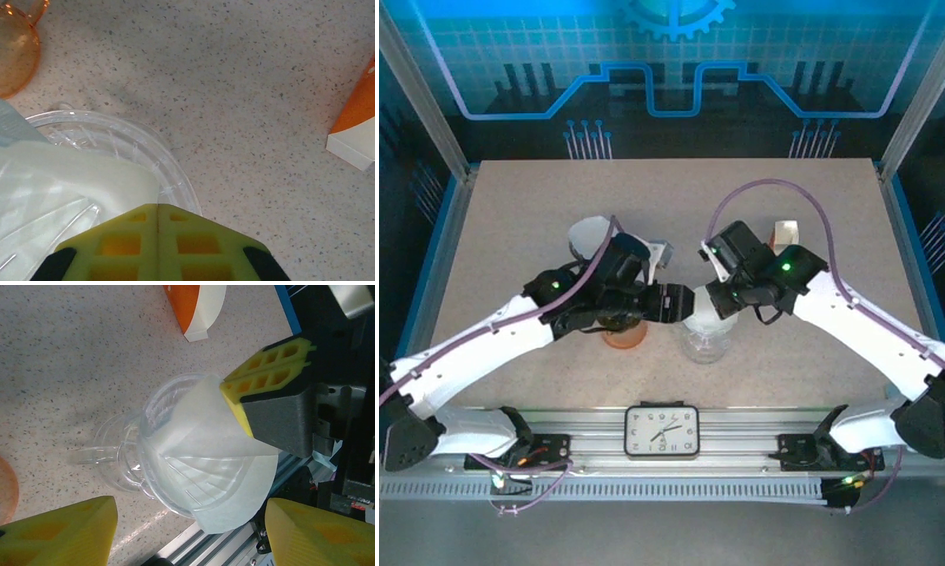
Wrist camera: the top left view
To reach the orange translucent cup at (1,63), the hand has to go left.
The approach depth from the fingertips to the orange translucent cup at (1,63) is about 20.3 cm.
